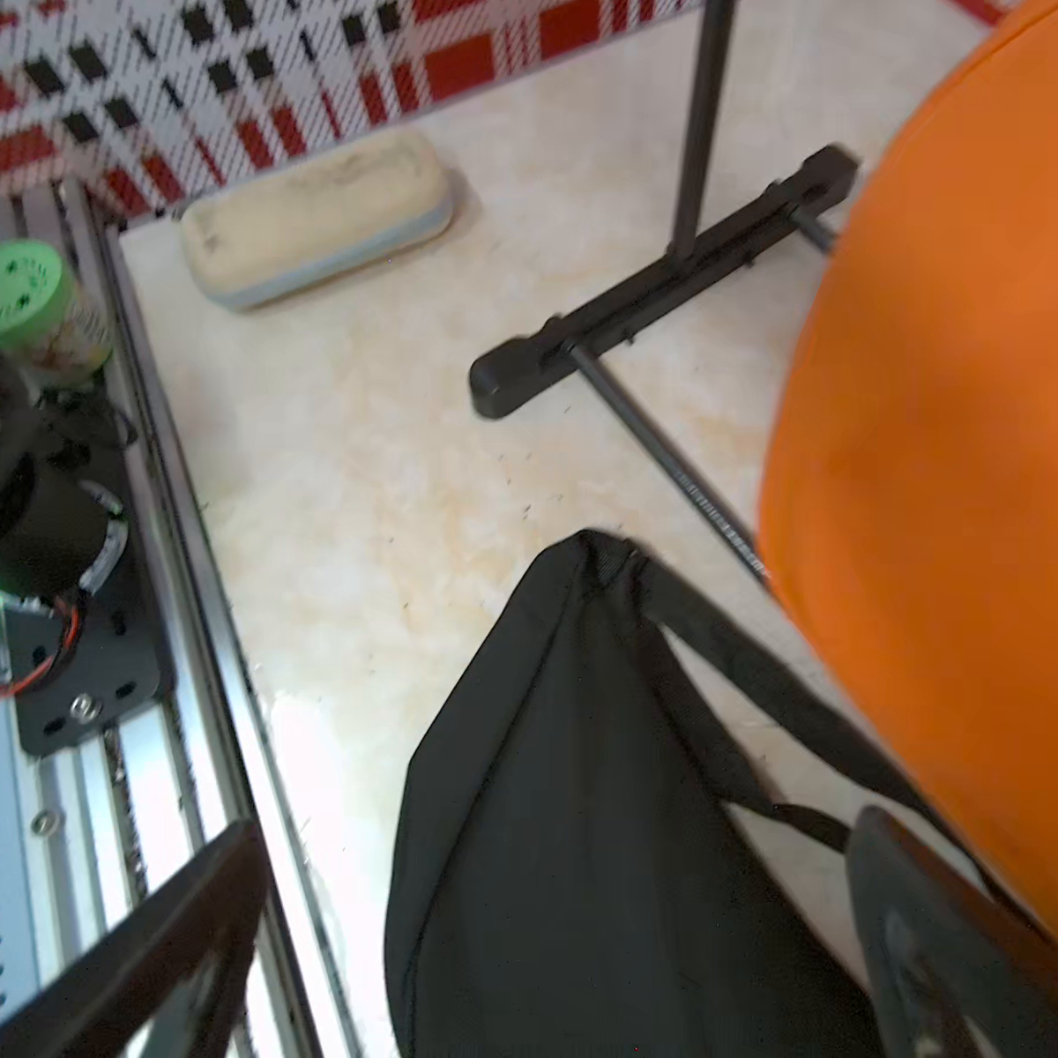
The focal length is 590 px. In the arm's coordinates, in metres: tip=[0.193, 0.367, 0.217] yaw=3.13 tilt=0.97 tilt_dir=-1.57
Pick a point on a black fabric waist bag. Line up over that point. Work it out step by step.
Black fabric waist bag: pixel (595, 923)
Where the gripper would land: (554, 867)
Gap right in the image ≈ 0.018 m
Gap up in the image ≈ -0.020 m
Image right, in the arm's axes = (cos(yaw), sin(yaw)) = (cos(3.13), sin(3.13)) = (-1.000, 0.012)
Image up, in the arm's axes = (-sin(yaw), cos(yaw)) = (-0.012, -1.000)
Move = gap right × image right + gap up × image up = 0.018 × (-1.000, 0.012) + (-0.020) × (-0.012, -1.000) = (-0.018, 0.020) m
Goal = tip + move = (0.193, 0.367) + (-0.018, 0.020) = (0.175, 0.387) m
Distance to move = √((-0.018)² + 0.020²) = 0.027 m
Already lined up (within 0.02 m)? 0.027 ≥ 0.02, so no
